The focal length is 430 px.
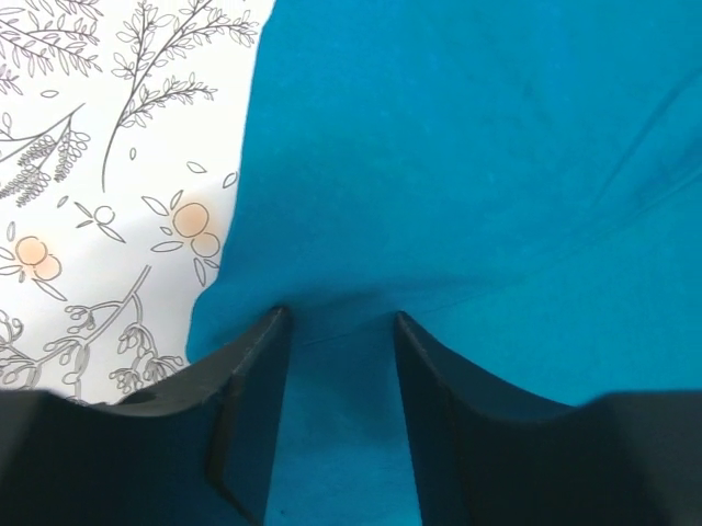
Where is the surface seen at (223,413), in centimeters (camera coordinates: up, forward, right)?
(-2.5, 7.4, -2.1)

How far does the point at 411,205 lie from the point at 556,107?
59 mm

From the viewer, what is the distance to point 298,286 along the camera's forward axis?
0.149 meters

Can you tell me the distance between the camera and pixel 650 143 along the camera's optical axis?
0.477 ft

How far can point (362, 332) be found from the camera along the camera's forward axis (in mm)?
153

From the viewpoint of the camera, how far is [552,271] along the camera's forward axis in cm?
15.2

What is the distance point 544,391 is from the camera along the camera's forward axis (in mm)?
156

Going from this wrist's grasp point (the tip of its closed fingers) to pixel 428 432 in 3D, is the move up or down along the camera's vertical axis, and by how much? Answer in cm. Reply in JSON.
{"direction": "down", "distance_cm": 1.7}

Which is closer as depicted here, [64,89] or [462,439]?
[462,439]

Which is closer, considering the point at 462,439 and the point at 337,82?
the point at 462,439

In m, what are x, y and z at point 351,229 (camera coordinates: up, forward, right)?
(0.013, 0.148, 0.003)

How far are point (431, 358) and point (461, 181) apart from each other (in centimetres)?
7.3

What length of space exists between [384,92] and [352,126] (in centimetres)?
1.5

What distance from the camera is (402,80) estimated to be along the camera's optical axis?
0.143 m

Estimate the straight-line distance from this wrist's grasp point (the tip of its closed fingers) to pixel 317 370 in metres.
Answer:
0.021

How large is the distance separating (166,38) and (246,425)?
0.126 metres

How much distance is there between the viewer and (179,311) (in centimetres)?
15.1

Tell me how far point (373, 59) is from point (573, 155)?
75mm

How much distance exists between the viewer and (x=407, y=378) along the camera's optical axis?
118 mm

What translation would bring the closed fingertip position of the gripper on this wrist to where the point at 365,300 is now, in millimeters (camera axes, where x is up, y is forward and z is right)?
(6, 1, 10)

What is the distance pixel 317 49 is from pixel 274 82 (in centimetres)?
1.8

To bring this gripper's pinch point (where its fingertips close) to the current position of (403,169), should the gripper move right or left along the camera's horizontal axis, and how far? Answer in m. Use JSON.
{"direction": "right", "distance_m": 0.022}

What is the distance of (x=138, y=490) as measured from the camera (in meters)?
0.052

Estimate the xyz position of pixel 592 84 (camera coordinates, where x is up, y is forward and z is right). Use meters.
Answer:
(0.061, 0.143, 0.084)
